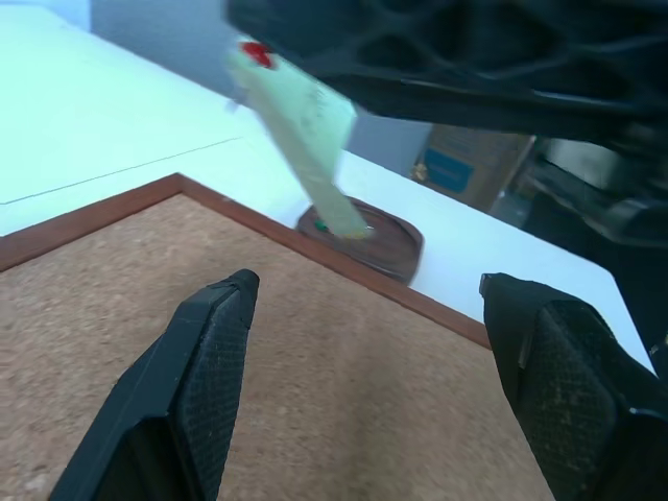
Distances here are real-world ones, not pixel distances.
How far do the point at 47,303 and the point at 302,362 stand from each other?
0.340 feet

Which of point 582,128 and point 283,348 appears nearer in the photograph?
point 582,128

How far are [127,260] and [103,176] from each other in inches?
4.34

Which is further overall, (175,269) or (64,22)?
(64,22)

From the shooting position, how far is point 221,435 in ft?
0.244

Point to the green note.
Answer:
[307,129]

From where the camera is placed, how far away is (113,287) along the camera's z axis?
0.577 ft

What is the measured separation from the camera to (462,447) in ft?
0.546

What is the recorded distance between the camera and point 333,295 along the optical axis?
0.732ft

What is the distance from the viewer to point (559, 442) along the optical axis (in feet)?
0.217

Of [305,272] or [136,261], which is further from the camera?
[305,272]

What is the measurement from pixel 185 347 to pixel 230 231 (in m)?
0.183

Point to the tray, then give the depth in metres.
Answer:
(382, 235), 0.308 metres

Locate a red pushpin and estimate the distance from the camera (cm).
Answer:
(257, 53), 6.6 cm

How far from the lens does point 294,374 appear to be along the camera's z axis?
170mm

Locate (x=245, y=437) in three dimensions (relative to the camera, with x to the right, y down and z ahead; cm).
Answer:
(-3.1, 6.3, 14.0)

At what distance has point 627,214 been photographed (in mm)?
71

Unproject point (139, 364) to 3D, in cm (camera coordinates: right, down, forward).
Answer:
(-3.1, 1.7, 6.4)

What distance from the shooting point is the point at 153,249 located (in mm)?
205

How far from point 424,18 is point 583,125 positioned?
0.107ft
